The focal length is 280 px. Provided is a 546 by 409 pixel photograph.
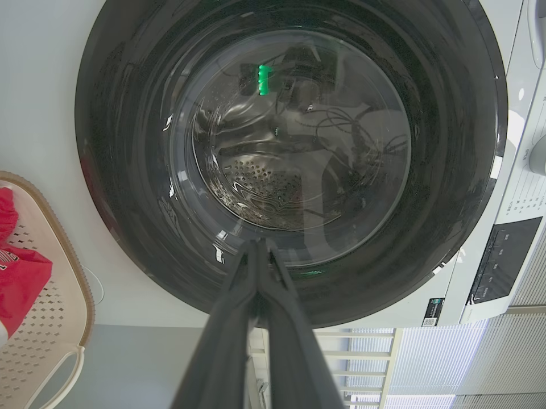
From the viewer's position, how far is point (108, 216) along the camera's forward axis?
1.096 feet

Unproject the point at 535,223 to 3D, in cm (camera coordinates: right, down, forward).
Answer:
(33.7, 2.5, 35.1)

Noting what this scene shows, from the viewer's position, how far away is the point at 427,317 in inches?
16.93

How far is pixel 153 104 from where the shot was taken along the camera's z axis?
0.285 m

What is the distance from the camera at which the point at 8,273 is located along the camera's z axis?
0.875 feet

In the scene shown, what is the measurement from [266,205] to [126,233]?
0.608 ft

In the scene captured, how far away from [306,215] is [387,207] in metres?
0.105

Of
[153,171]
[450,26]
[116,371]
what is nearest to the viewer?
[450,26]

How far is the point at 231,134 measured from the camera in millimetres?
350

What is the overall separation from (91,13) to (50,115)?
13.3 centimetres

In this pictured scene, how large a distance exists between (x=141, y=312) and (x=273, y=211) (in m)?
0.300

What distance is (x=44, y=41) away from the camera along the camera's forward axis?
0.911 ft

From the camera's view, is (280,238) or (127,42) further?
(280,238)

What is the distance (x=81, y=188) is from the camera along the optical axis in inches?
14.23

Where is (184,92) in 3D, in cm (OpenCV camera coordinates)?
(-10.1, -12.8, 30.8)

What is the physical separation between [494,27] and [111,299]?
2.042 feet

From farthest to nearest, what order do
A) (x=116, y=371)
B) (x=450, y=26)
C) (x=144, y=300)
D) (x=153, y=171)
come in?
1. (x=116, y=371)
2. (x=144, y=300)
3. (x=153, y=171)
4. (x=450, y=26)

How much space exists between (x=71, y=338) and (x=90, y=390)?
11.45 inches

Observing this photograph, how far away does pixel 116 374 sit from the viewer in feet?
2.183

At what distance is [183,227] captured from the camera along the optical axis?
36.1 cm

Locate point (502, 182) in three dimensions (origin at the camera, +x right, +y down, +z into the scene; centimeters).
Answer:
(27.1, -2.6, 32.5)

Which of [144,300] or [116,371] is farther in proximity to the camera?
[116,371]

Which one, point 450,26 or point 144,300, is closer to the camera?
point 450,26
